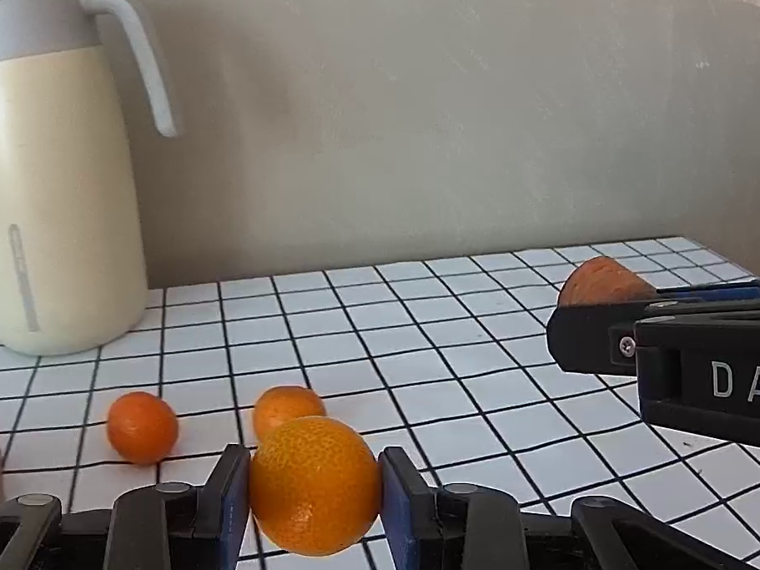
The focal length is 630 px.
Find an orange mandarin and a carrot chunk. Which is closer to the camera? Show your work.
Orange mandarin: pixel (314, 482), depth ≈ 13.6 cm
Carrot chunk: pixel (601, 282), depth ≈ 17.0 cm
Compare the depths: 13.6 < 17.0
Closer to the camera: orange mandarin
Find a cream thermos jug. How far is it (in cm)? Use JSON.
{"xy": [50, 169], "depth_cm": 38.9}
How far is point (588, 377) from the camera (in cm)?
39.5
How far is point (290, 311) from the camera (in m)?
0.499
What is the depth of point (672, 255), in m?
0.590
